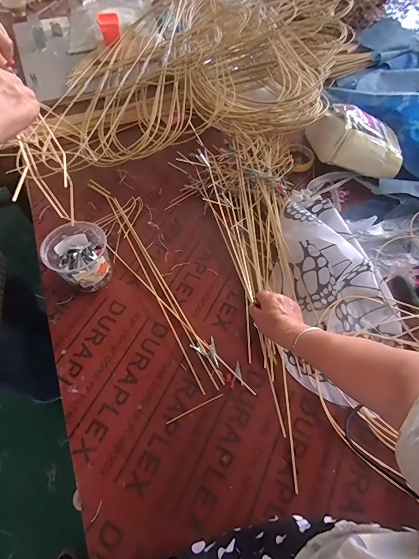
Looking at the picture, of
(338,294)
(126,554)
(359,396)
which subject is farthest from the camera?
(338,294)

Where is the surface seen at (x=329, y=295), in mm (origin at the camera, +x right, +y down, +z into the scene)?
(238, 31, 618)

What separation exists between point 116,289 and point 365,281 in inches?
20.12

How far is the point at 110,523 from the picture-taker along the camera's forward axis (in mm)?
466

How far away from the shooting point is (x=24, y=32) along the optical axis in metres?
1.149

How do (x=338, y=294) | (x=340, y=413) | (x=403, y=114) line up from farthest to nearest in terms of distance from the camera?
(x=403, y=114) → (x=338, y=294) → (x=340, y=413)

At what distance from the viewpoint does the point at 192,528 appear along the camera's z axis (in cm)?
46.1

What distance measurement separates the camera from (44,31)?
1.147 m

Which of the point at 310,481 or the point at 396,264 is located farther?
the point at 396,264

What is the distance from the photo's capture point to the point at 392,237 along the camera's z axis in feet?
2.302

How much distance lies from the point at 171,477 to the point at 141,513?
62 millimetres

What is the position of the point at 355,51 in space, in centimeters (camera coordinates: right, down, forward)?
(51.8, -80.6, 109.1)

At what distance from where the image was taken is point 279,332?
0.501 meters

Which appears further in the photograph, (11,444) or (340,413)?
(11,444)

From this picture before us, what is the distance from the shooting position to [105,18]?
1.047 metres

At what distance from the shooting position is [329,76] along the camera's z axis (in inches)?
41.61

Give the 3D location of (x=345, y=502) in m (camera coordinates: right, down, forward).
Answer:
(0.207, 0.340, 0.478)

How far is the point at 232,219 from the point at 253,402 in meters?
0.385

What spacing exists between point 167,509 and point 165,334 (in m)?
0.276

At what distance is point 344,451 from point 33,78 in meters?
1.295

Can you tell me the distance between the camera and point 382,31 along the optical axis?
3.535 ft

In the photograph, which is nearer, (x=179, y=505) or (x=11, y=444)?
(x=179, y=505)

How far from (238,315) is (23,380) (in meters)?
0.700
